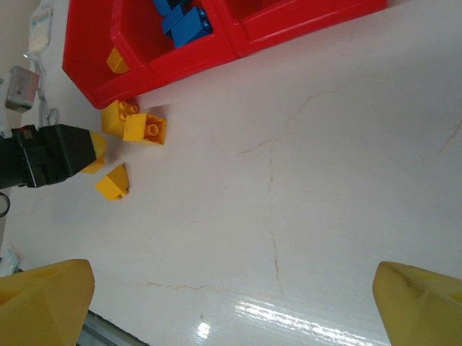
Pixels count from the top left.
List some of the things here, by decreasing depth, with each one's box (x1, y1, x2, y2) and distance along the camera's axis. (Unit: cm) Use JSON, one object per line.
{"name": "yellow toy block", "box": [107, 48, 130, 74], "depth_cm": 38.7}
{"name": "red plastic bin", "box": [63, 0, 149, 108], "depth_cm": 38.3}
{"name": "yellow toy block", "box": [101, 100, 139, 138], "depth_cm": 36.0}
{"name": "yellow toy block", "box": [95, 165, 129, 200], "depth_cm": 35.8}
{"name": "yellow toy block", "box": [123, 113, 167, 145], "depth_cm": 33.0}
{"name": "blue toy block", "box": [162, 4, 186, 38], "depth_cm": 30.5}
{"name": "red plastic bin", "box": [111, 0, 238, 89], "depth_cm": 30.1}
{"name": "blue toy block", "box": [170, 6, 212, 48], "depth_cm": 28.7}
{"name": "red plastic bin", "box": [214, 0, 388, 57], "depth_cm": 23.4}

